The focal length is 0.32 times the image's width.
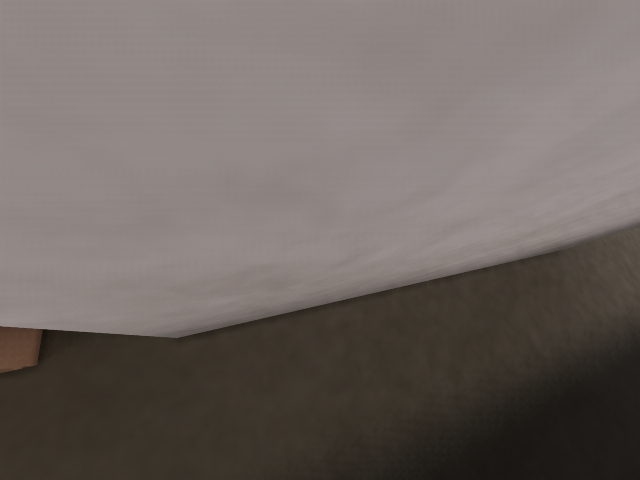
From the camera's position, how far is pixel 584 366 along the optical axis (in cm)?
182.2

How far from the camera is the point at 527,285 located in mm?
2007

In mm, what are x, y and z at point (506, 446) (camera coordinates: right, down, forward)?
(1148, 1271, 1402)

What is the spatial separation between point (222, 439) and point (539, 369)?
7.144 feet

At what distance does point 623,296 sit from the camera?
7.626 feet

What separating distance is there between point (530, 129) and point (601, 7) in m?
0.094

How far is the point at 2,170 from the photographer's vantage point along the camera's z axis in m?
0.114

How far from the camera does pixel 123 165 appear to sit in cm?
12.9

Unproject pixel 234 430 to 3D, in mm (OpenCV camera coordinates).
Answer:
(-406, 904, 1082)

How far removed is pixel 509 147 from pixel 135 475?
1.590 meters

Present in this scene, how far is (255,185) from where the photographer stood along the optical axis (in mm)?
174

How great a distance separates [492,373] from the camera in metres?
1.573

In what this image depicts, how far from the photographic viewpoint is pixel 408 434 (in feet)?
4.198

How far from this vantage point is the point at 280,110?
121 mm

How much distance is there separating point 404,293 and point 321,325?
0.660m

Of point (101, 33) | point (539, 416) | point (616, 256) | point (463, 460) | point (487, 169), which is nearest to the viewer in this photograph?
point (101, 33)

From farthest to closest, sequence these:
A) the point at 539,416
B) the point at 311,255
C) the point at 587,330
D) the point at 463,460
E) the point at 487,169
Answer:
1. the point at 587,330
2. the point at 539,416
3. the point at 463,460
4. the point at 311,255
5. the point at 487,169

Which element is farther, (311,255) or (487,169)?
(311,255)

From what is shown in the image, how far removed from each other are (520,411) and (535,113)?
2.172 meters

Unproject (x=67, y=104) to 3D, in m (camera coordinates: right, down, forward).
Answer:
(-0.105, -0.056, 0.095)

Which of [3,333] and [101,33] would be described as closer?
[101,33]

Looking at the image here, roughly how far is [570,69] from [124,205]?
1.000 ft
